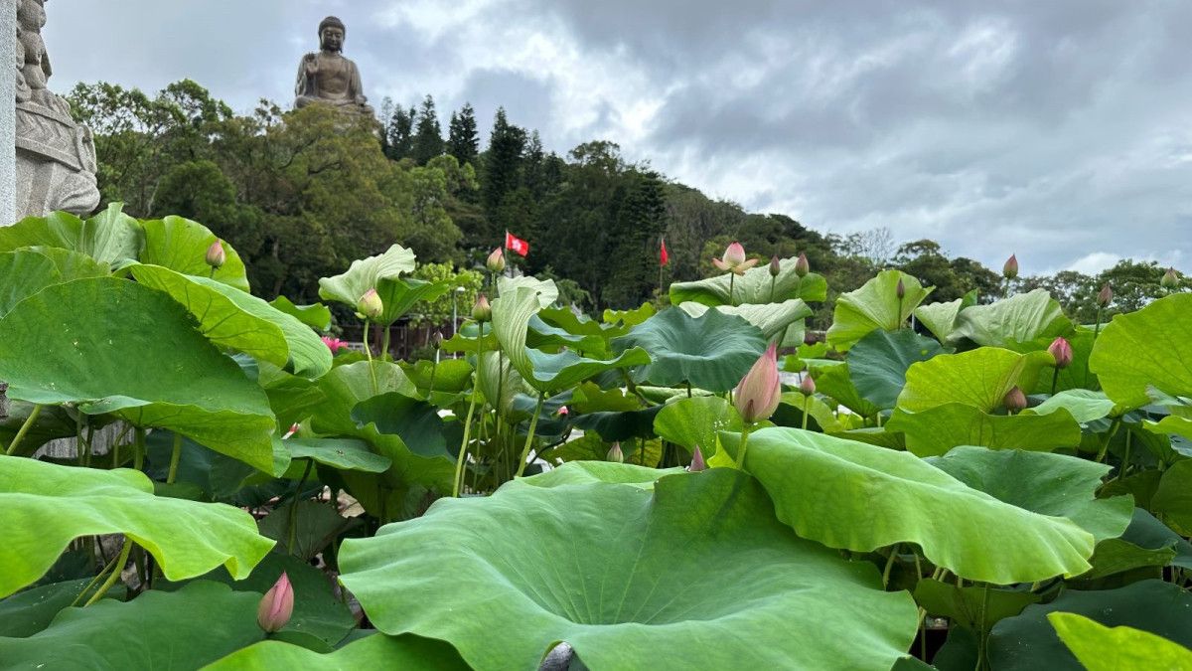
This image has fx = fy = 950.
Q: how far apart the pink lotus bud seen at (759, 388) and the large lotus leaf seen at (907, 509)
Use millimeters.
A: 225
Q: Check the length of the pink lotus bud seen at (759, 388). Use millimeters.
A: 101
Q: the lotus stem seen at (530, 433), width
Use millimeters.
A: 12
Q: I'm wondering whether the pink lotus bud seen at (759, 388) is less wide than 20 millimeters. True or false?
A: False
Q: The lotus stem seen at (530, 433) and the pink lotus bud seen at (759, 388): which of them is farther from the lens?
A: lotus stem
